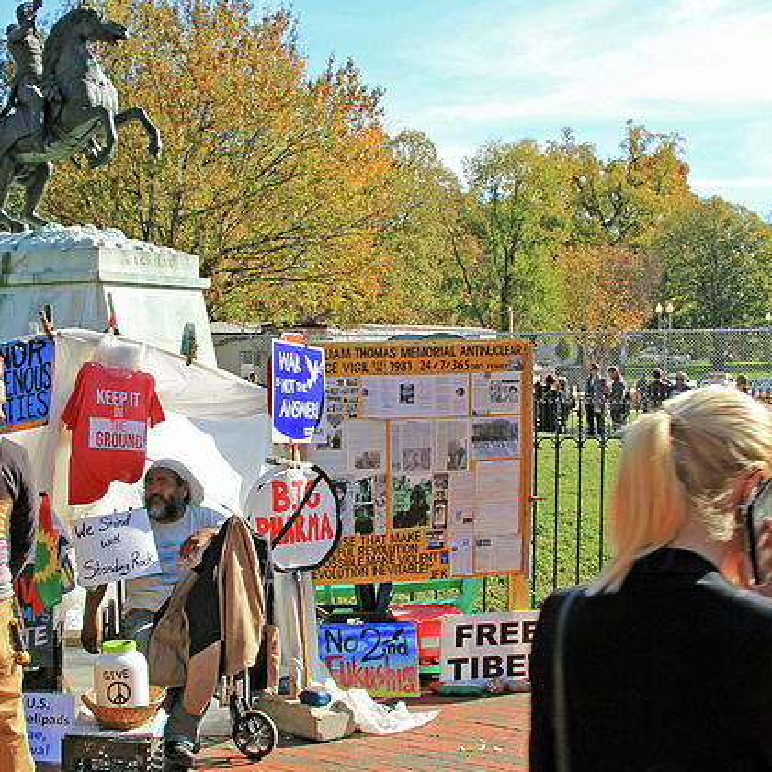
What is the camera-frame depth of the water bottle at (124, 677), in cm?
527.7
